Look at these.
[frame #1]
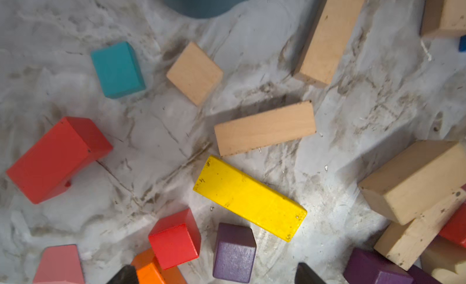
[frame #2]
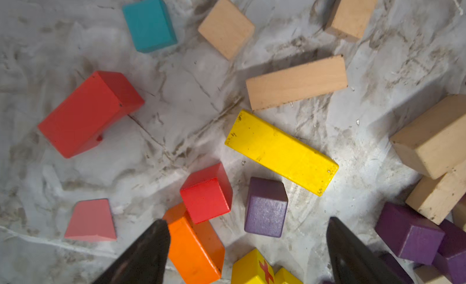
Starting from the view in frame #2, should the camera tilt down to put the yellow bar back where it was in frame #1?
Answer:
no
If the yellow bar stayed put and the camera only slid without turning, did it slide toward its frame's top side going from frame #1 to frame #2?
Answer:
no
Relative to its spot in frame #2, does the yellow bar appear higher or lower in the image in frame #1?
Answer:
lower
